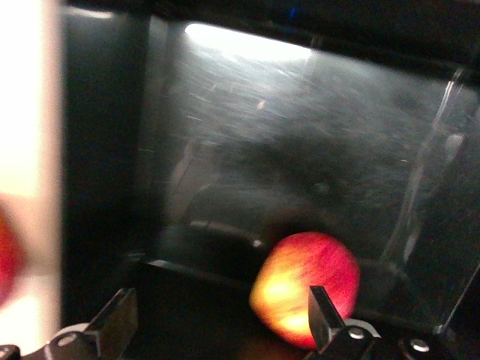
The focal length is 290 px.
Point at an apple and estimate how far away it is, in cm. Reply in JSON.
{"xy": [304, 260], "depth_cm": 22.6}
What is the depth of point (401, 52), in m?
0.20
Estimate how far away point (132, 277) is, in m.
0.27
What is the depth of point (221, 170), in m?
0.25
